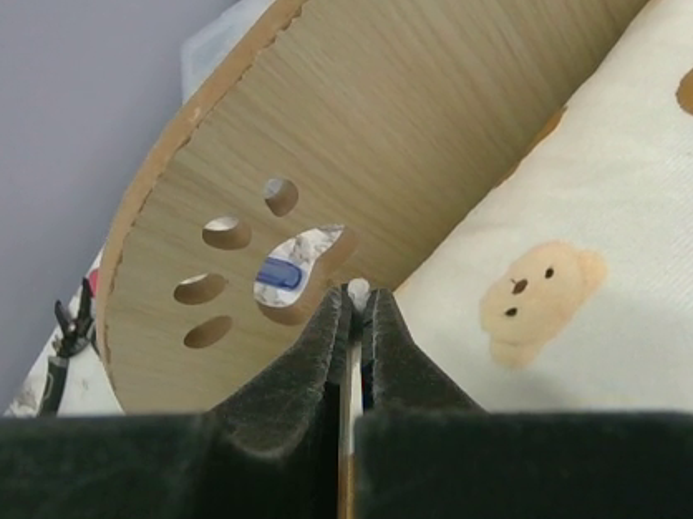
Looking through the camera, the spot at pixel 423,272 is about nine inches away.
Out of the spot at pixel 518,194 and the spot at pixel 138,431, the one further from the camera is the spot at pixel 518,194.
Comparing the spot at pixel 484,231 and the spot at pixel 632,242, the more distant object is the spot at pixel 484,231.
